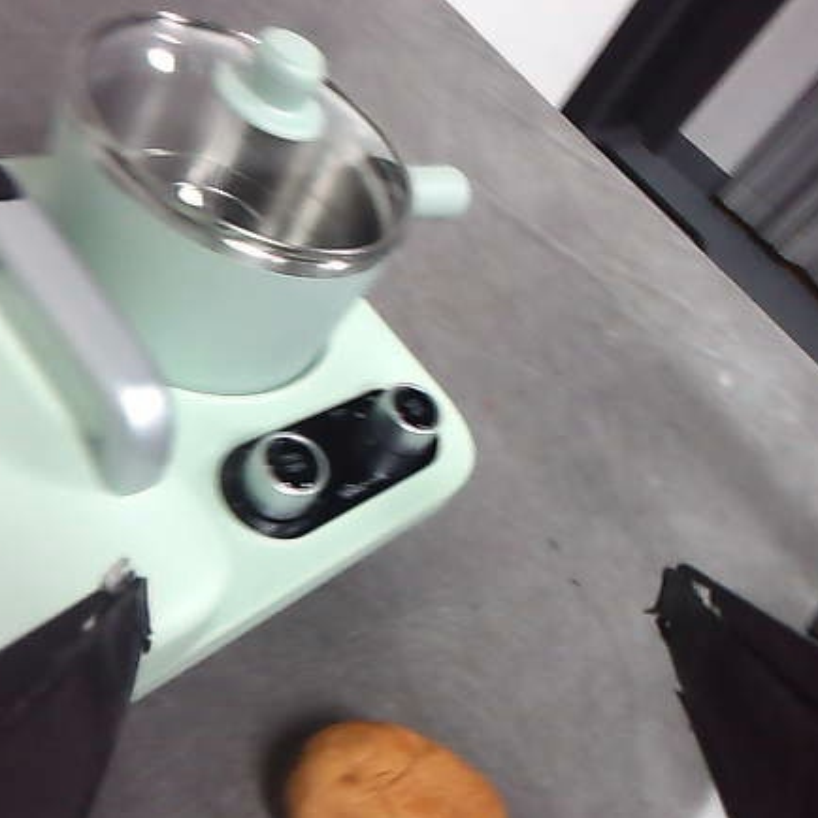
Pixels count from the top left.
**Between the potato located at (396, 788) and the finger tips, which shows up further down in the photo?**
the potato located at (396, 788)

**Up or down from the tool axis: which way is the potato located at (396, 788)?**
down

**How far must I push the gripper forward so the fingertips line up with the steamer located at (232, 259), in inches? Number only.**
8.7

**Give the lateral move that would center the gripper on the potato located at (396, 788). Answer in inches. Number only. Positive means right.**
-0.2

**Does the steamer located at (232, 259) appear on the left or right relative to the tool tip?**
left

